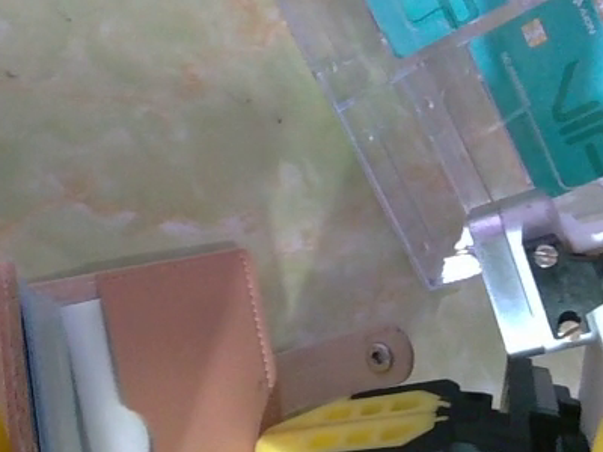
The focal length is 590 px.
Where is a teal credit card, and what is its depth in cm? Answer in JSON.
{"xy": [549, 64], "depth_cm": 26.8}
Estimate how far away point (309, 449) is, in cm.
17.9
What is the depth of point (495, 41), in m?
0.268
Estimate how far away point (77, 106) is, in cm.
19.2
